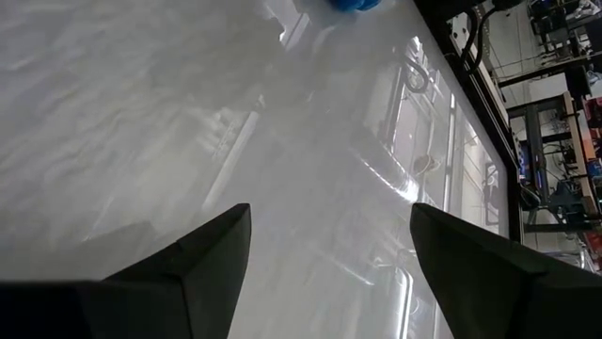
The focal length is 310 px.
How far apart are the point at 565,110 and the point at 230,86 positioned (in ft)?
13.32

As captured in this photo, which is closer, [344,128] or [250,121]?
[250,121]

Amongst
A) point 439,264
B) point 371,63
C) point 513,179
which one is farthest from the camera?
point 513,179

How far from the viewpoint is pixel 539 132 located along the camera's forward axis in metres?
3.01

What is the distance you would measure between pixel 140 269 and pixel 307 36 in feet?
0.70

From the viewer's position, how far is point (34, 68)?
0.11 m

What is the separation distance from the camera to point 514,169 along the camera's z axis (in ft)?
1.94

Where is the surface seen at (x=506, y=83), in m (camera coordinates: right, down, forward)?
(2.676, -1.094, 3.897)

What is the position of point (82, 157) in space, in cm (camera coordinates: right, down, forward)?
(-8.5, -0.4, 11.8)

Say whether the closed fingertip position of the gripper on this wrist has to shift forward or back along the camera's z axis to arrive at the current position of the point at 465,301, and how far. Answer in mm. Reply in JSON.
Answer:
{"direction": "back", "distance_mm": 32}

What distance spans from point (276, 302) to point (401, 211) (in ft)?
0.54

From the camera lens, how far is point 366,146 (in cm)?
26.3

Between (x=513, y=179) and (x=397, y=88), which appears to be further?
(x=513, y=179)

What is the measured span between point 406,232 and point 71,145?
264 millimetres

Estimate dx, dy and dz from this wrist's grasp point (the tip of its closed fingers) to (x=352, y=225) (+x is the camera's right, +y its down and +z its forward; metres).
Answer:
(0.029, 0.025, 0.121)

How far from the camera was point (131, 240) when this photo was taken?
125mm

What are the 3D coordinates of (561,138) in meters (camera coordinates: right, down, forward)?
(2.667, -0.298, 3.071)

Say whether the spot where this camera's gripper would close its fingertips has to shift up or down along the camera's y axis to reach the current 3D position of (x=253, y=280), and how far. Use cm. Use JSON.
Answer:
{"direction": "down", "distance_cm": 4.1}

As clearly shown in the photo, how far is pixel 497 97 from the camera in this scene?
603mm

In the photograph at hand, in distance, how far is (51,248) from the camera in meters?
0.11

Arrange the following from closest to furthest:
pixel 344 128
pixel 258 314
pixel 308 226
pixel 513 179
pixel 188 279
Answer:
pixel 188 279 → pixel 258 314 → pixel 308 226 → pixel 344 128 → pixel 513 179

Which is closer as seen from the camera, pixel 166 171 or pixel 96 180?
pixel 96 180

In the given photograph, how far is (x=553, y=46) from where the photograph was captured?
142.73 inches

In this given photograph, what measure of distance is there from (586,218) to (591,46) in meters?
1.81

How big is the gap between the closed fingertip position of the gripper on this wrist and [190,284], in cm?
5.8

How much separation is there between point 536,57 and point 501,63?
36.8cm

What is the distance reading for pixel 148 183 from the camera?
134mm
